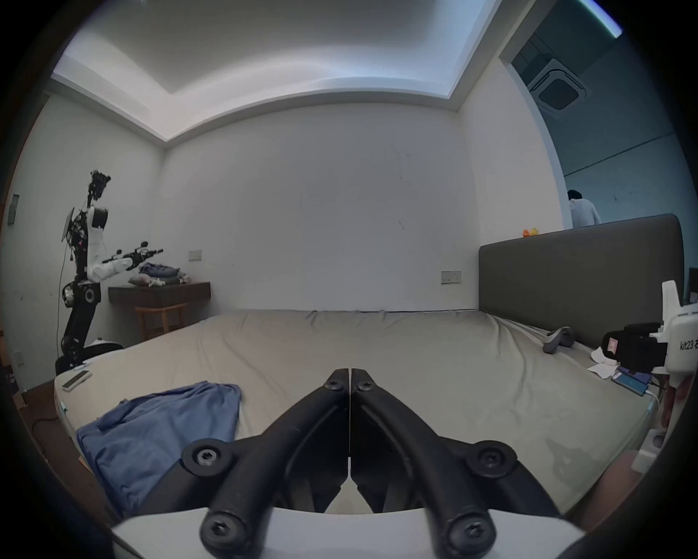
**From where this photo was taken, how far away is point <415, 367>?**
approx. 0.618 meters

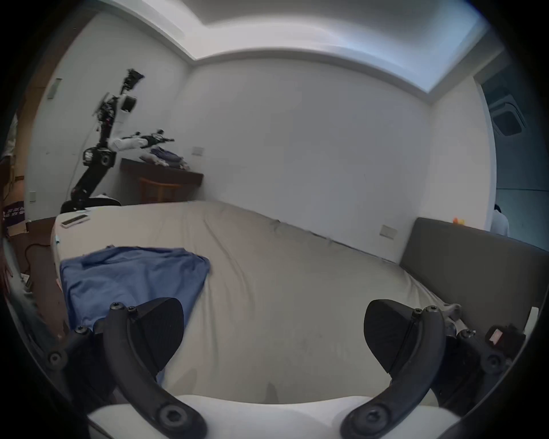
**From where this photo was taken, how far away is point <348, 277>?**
approx. 0.752 meters

